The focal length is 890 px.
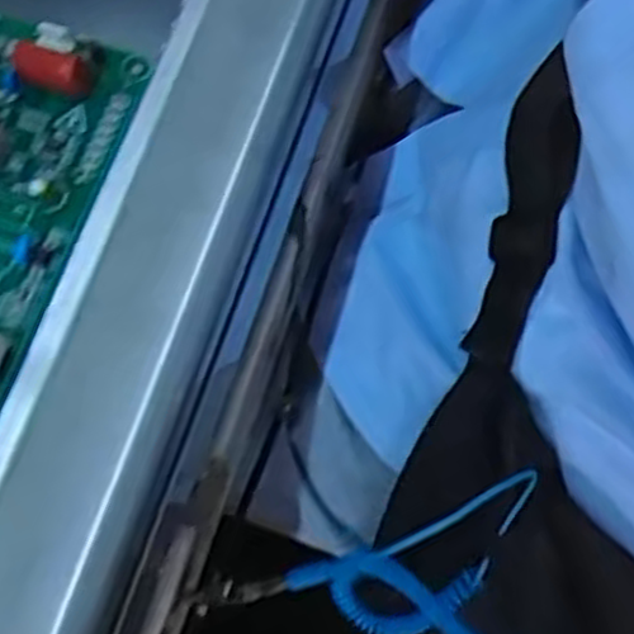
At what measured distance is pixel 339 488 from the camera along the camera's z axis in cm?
43.0

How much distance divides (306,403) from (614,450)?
0.14 m

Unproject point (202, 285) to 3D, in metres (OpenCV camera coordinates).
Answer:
(-0.034, -0.011, 0.279)

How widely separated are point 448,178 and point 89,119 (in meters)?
0.17

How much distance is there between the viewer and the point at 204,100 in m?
0.28

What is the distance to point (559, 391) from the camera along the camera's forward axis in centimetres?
35.3

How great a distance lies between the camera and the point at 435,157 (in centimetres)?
40.7

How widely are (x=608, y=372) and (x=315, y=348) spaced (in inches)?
5.43

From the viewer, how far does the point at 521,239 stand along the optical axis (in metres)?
0.36

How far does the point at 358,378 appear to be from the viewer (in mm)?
410

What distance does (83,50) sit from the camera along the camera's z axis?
0.30 metres

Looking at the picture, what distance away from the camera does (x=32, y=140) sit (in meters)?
0.30

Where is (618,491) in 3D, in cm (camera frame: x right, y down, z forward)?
(12.0, 6.8, 35.8)

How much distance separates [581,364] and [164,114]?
0.18 metres

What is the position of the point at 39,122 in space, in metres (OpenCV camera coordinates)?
(-0.091, -0.065, 0.299)

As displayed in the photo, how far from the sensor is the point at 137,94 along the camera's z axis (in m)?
0.30
